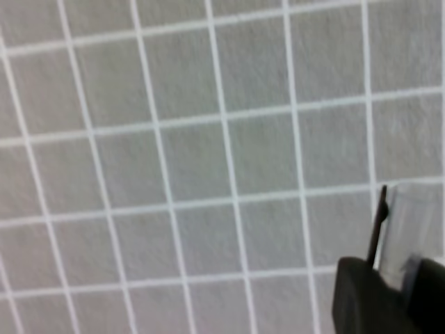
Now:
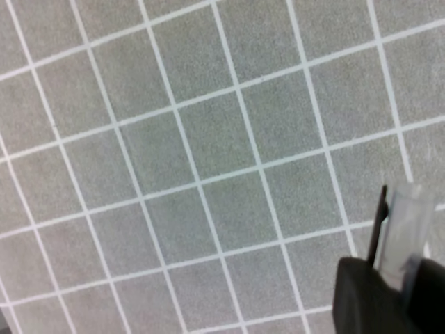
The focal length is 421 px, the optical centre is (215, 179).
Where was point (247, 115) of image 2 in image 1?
[218, 59]
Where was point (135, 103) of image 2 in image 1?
[97, 25]
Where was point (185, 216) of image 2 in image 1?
[137, 158]
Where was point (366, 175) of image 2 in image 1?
[329, 141]
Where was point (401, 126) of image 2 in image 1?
[371, 95]
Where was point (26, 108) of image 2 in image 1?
out of view
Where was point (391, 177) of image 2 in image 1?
[353, 147]
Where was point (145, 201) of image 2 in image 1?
[95, 137]
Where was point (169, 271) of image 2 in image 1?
[111, 215]
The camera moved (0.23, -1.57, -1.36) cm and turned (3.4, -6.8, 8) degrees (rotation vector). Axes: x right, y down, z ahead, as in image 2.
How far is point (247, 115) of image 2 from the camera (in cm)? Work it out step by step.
Same point in image 1: (218, 59)
Lens distortion: small
Without the rotation = (218, 59) rotated by (-3.4, 6.8, -8) degrees = (253, 82)
Disparity in y = 82 − 115 = -33 px
Pixels from centre = 82 − 179 = -97 px
Depth = (focal length × move down − pixels from centre × move ahead) / disparity = (421 × (-1.57) − (-97) × (-1.36)) / (-33) = (-660.97 − 131.92) / (-33) = -792.89 / (-33) = 24.0 cm
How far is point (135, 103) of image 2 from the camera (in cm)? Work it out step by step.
Same point in image 1: (97, 25)
Lens distortion: small
Without the rotation = (97, 25) rotated by (-3.4, 6.8, -8) degrees = (133, 70)
Disparity in y = 70 − 103 = -33 px
Pixels from centre = 70 − 179 = -109 px
Depth = (focal length × move down − pixels from centre × move ahead) / disparity = (421 × (-1.57) − (-109) × (-1.36)) / (-33) = (-660.97 − 148.24) / (-33) = -809.21 / (-33) = 24.5 cm
